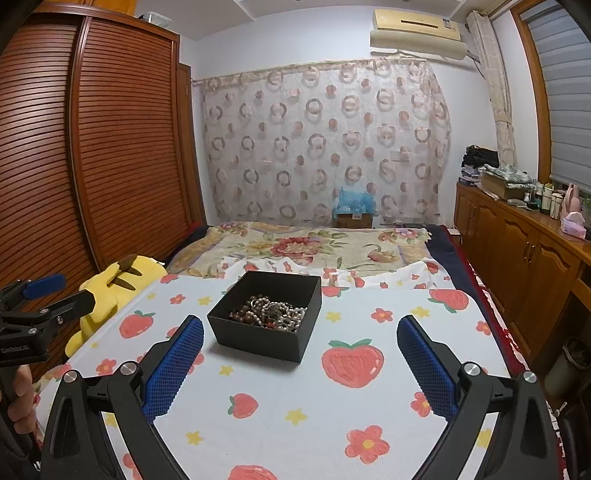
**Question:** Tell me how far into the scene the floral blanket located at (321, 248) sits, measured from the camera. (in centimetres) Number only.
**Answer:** 126.3

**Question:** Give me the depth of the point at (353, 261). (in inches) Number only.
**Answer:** 43.9

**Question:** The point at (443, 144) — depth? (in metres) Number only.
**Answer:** 1.693

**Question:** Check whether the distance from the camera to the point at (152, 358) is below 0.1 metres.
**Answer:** yes

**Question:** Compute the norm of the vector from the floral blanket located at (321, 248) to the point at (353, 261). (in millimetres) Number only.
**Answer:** 210

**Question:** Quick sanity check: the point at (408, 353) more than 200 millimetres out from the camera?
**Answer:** no

